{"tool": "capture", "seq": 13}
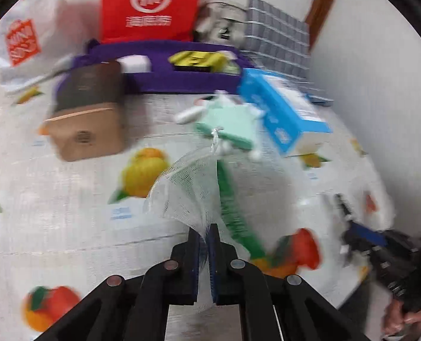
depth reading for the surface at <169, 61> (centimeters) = 34.2
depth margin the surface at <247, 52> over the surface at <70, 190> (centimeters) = 23.6
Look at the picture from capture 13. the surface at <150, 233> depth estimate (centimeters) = 14.5
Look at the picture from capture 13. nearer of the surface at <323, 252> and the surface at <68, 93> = surface at <68, 93>
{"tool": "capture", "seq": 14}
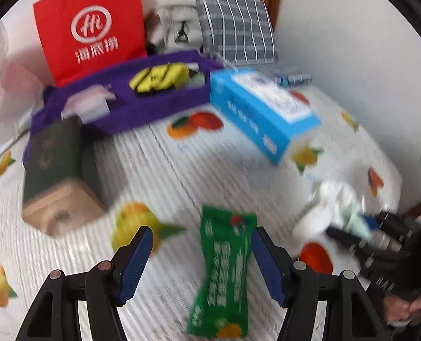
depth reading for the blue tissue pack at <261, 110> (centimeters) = 20.4
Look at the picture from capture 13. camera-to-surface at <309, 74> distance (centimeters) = 61.5
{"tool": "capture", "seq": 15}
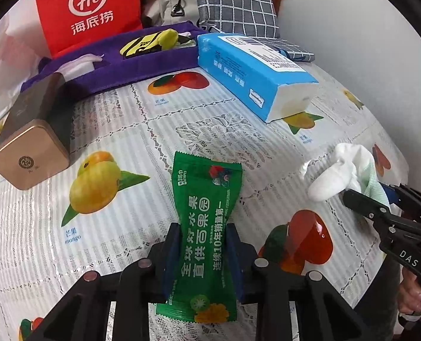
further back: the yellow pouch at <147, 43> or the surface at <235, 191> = yellow pouch at <147, 43>
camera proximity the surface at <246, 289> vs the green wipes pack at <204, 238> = surface at <246, 289>
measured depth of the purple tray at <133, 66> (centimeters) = 20.5
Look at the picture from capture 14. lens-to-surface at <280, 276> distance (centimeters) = 6.6
